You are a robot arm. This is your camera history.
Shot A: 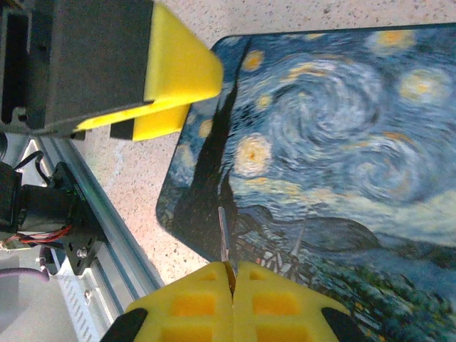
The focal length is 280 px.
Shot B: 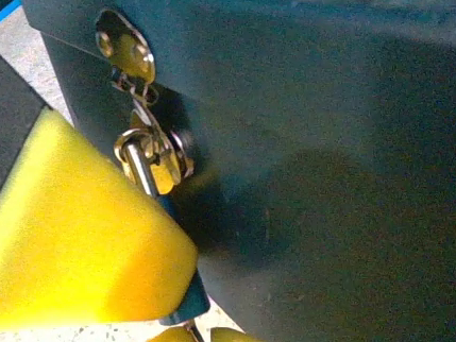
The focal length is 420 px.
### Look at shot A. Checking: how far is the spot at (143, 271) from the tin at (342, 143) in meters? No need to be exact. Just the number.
0.25

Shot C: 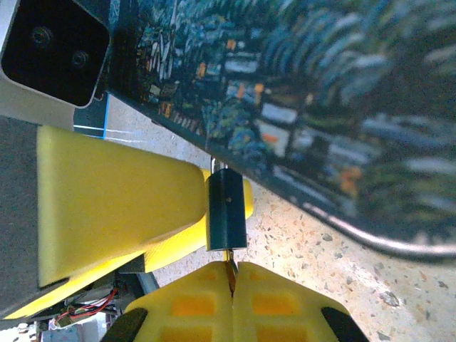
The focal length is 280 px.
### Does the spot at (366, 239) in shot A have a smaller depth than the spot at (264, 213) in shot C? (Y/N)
Y

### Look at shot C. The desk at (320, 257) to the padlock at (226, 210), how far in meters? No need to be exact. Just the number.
0.06

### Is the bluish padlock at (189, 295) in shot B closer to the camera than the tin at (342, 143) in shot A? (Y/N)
Y

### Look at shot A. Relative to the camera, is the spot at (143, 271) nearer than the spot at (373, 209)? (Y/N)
N

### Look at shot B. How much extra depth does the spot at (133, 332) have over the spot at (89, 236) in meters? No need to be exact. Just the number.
0.11

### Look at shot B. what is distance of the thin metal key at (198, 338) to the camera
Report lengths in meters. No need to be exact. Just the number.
0.08

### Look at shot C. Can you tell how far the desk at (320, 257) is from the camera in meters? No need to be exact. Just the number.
0.12

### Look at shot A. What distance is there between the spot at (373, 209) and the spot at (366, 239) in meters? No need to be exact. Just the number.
0.01

